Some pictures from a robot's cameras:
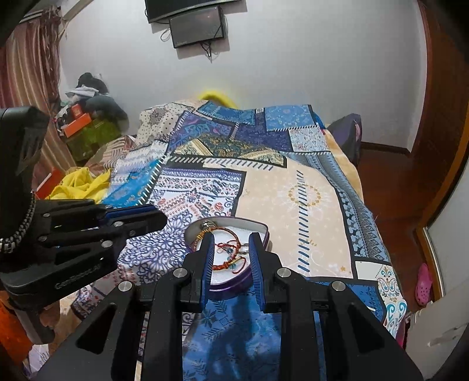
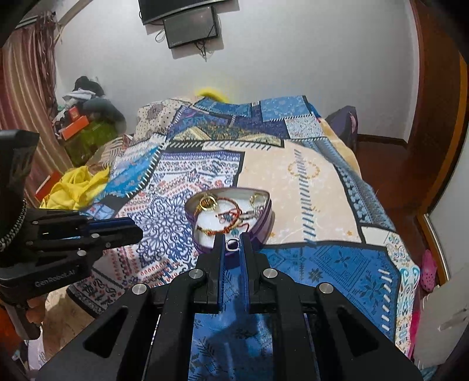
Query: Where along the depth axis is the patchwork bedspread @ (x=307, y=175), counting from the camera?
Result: 26.0 cm
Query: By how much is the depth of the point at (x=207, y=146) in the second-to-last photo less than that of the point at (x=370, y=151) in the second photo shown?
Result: 88.2 cm
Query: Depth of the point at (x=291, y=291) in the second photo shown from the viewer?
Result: 6.5 cm
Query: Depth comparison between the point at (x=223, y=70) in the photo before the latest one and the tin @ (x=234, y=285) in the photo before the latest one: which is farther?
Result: the point at (x=223, y=70) in the photo before the latest one
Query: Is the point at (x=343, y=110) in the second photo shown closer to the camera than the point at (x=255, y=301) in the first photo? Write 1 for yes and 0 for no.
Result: 0
